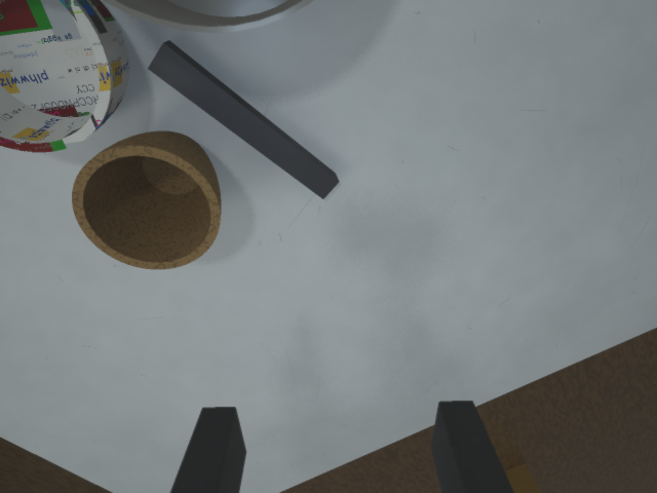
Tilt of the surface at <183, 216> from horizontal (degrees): 77
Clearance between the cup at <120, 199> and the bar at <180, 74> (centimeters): 1.5
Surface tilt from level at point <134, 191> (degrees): 76
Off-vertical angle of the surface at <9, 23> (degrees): 90
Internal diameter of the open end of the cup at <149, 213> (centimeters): 5.0
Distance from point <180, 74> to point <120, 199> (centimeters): 6.5
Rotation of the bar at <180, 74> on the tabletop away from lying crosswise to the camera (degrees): 41
